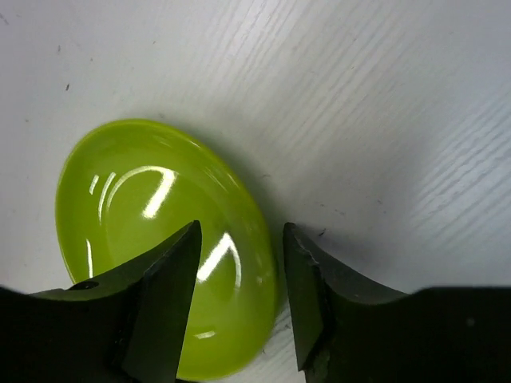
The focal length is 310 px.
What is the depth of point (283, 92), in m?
0.135
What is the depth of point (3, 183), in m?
0.236
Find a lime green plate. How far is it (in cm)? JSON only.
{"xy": [139, 179], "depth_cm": 16.9}
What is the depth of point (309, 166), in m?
0.139
